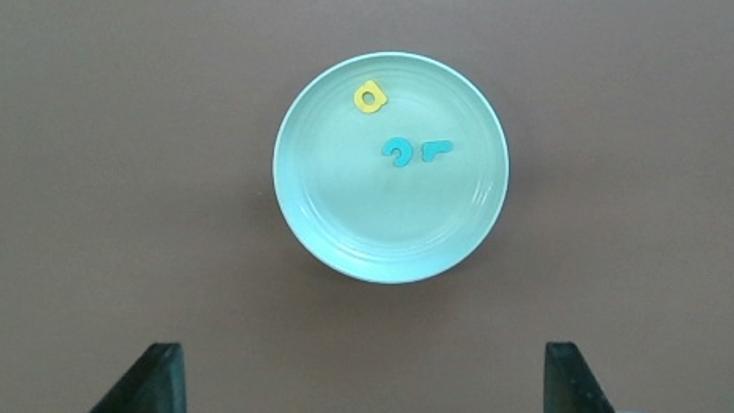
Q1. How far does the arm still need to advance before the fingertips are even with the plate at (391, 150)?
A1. 0.367m

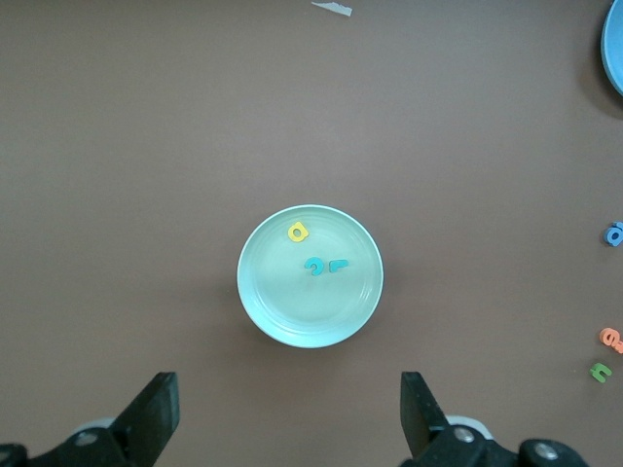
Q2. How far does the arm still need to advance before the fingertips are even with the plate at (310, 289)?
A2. 0.366m

